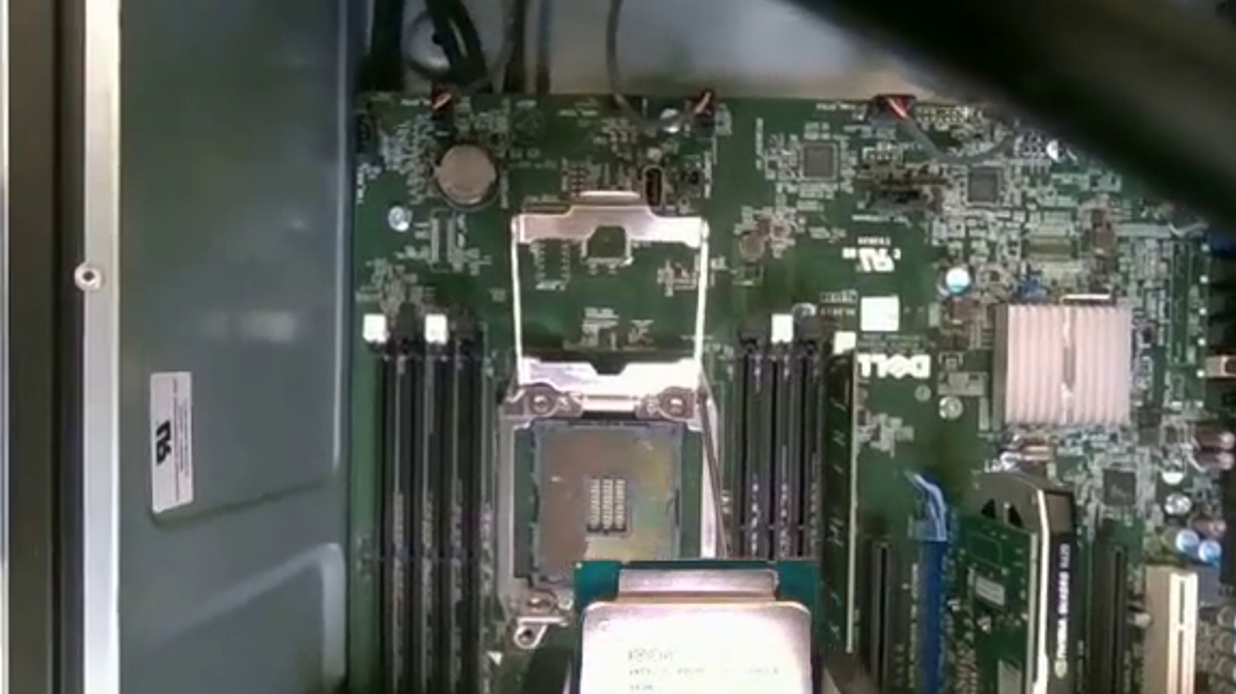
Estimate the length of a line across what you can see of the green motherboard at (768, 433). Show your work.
Physical size ≈ 30.7 cm
Edge pixels: (351, 428), (1228, 439)
Apparent size = √((1228 - 351)² + (439 - 428)²) = 877 px
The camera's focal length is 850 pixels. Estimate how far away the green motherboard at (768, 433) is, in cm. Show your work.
Depth = focal length · physical size / apparent size = 850 · 30.7 / 877 = 29.8 cm
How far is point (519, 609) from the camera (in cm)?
29.5
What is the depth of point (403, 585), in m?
0.296
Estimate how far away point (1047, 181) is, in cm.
29.7
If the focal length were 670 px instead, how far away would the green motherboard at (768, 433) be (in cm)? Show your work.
Depth = focal length · physical size / apparent size = 670 · 30.7 / 877 = 23.5 cm
